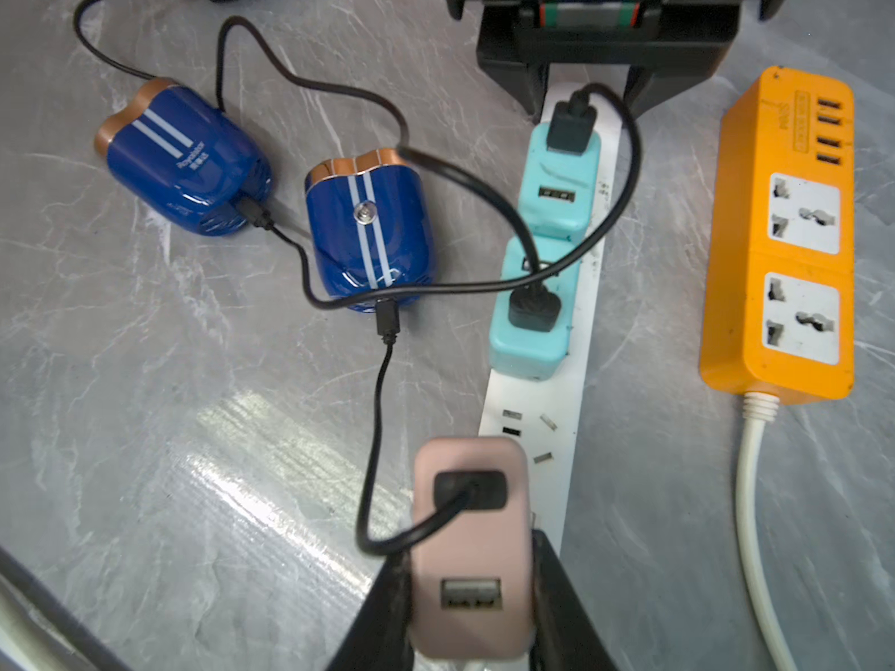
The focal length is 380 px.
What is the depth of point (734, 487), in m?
0.183
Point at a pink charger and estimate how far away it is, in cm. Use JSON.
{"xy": [473, 562], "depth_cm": 7.9}
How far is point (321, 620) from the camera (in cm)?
16.6
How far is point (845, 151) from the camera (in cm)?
19.0
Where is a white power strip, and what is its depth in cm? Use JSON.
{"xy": [534, 408], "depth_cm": 16.6}
